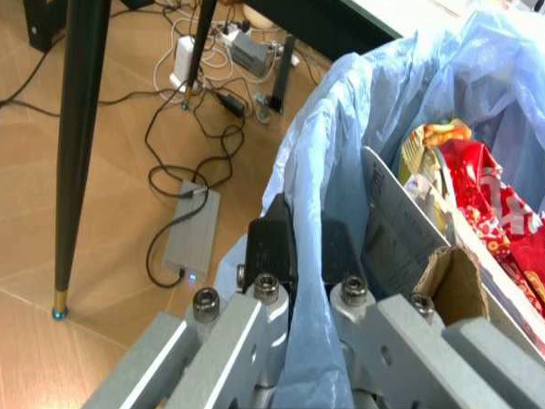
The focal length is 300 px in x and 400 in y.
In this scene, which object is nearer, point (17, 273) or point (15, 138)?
point (17, 273)

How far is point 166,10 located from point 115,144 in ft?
2.588

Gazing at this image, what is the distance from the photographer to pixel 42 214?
0.805 metres

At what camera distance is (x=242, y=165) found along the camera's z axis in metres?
1.205

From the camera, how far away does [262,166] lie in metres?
1.251

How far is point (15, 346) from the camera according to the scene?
2.116 feet

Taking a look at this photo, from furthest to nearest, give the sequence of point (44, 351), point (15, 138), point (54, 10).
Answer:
point (54, 10) → point (15, 138) → point (44, 351)

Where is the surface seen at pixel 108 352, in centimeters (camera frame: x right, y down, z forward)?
(-39.7, 26.8, 71.0)

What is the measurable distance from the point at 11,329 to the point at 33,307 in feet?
0.162

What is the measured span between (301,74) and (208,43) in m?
0.558

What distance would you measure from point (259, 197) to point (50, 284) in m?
0.679

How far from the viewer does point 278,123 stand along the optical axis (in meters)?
1.443

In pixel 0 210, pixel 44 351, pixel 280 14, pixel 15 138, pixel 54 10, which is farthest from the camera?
pixel 54 10

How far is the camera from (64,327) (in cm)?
69.8

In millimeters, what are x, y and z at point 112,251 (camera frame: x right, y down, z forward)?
(-452, 99, 831)

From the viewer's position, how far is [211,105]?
1305 mm

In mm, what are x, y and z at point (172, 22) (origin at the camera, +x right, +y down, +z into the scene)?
(-502, -684, 1494)

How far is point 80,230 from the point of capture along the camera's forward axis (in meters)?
0.823

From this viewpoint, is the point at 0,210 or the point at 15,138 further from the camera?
the point at 15,138

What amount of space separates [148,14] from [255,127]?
0.690 meters

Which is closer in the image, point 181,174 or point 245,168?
point 181,174

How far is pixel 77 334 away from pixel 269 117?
0.968m

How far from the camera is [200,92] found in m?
1.320
